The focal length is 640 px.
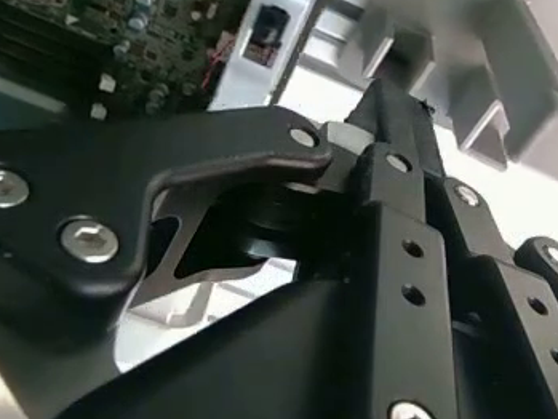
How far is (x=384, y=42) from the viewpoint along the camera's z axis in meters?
0.317

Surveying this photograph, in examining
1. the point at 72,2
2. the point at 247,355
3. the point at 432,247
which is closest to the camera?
the point at 247,355

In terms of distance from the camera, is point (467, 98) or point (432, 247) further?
point (467, 98)

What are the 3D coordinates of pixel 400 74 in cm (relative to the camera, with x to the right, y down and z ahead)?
(6.7, -7.4, 34.1)

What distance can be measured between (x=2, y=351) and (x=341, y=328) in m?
0.040

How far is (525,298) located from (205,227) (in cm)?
5.5

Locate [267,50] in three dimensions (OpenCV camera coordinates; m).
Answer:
(-0.003, -0.049, 0.194)

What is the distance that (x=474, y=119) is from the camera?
34.4cm

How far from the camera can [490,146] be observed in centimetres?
35.9

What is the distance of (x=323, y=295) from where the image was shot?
0.090m

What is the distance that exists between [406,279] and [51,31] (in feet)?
1.088

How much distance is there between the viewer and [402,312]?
0.081 m

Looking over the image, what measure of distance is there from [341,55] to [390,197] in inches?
10.72

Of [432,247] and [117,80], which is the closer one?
[432,247]

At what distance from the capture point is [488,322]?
96 mm

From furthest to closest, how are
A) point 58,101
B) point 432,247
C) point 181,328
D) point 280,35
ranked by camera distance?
point 58,101
point 181,328
point 280,35
point 432,247

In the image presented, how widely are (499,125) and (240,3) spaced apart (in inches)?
6.72

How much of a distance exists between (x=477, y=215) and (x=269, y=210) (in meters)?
0.042

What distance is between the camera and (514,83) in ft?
0.878

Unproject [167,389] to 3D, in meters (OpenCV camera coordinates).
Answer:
(-0.011, 0.018, 0.068)

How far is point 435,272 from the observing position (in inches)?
3.66

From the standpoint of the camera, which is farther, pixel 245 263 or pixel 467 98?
pixel 467 98

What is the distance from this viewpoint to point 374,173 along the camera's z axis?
115mm
